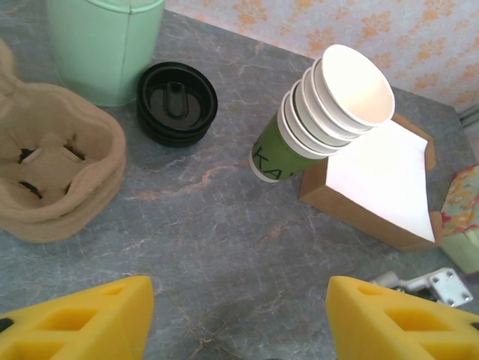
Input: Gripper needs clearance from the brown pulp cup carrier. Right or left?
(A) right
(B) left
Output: (A)
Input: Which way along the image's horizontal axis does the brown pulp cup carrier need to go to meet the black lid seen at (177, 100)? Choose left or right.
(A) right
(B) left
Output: (A)
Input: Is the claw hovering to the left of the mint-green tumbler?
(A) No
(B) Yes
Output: (A)
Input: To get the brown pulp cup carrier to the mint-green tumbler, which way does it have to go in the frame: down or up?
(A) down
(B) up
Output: (B)
